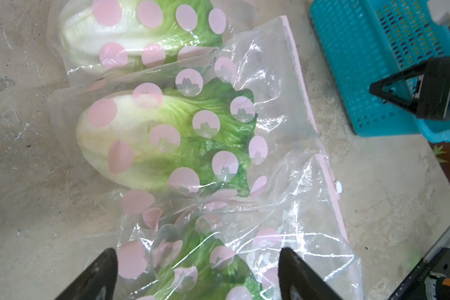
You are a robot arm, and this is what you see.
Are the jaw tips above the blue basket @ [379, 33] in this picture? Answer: No.
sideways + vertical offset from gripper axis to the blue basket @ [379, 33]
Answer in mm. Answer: Go 280 millimetres right and 93 millimetres up.
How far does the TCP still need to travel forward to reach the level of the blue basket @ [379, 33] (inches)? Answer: Around 11.6 inches to go.
